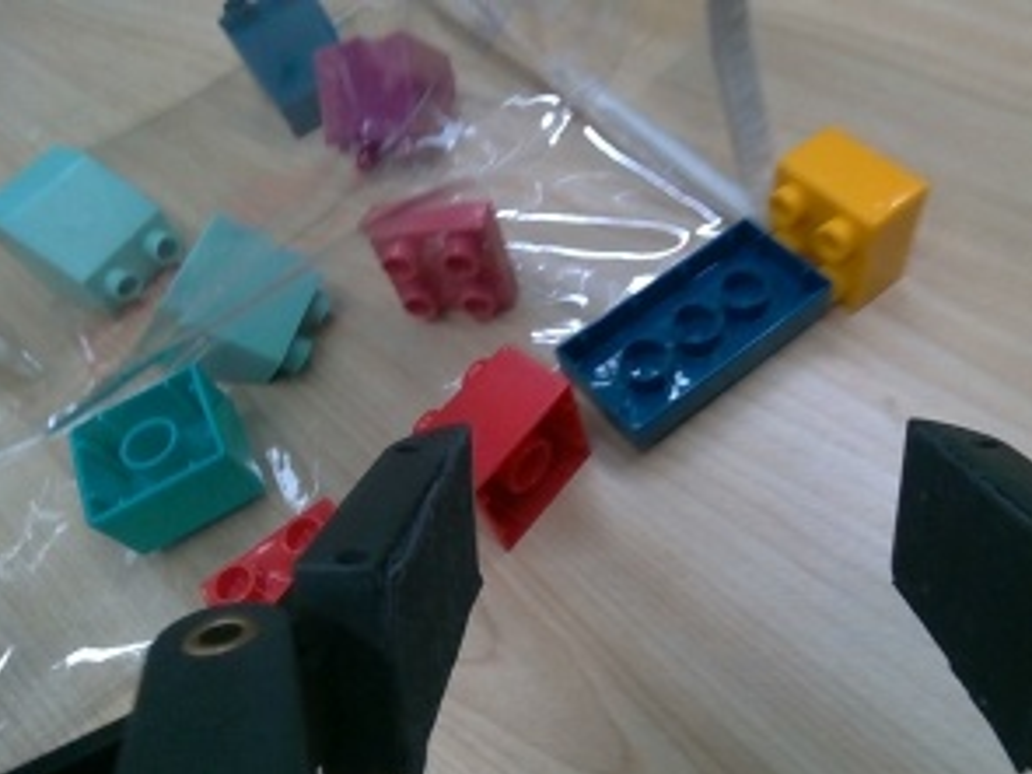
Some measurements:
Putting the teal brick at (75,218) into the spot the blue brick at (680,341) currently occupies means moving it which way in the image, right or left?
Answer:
Right
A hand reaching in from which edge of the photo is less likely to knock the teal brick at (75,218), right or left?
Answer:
Right
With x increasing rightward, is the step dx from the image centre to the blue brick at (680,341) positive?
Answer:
Yes
